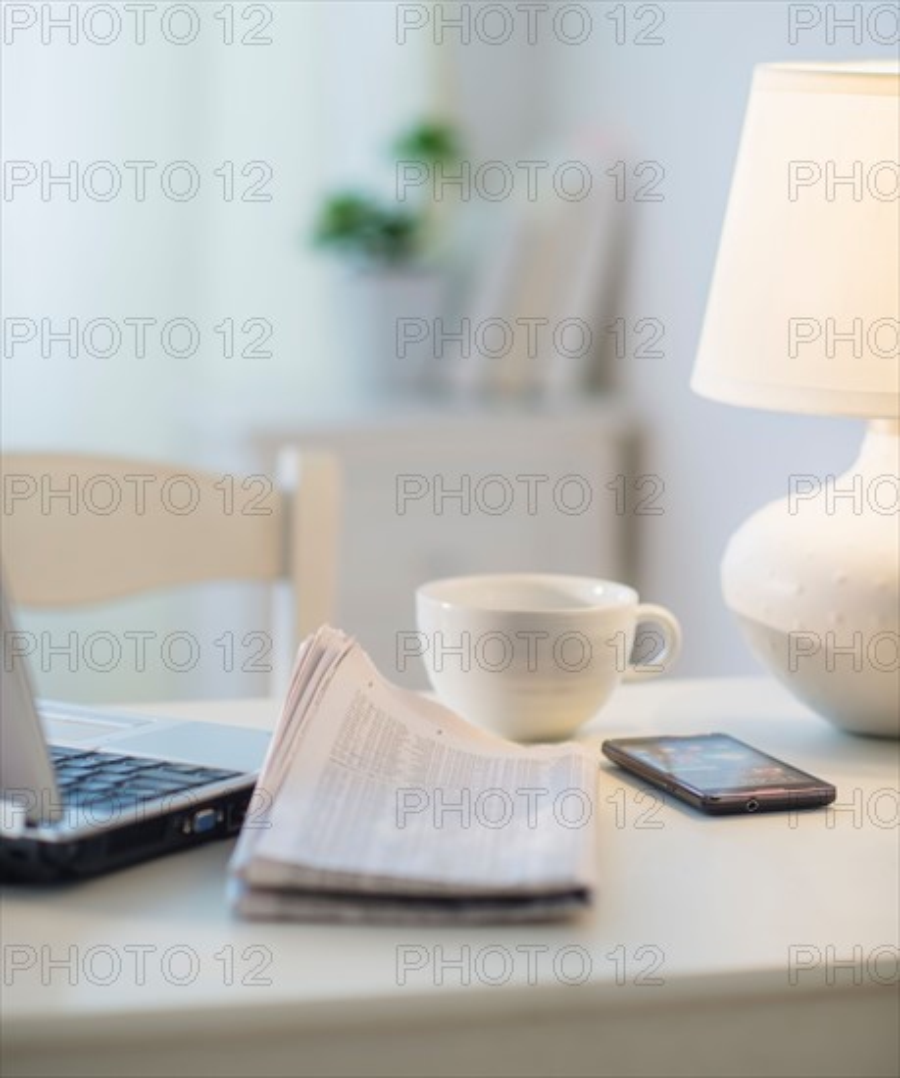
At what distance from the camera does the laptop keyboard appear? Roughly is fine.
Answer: around 1.5 meters
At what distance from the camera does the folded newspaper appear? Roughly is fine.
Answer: around 1.4 meters
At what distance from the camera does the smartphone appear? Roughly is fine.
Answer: around 1.6 meters
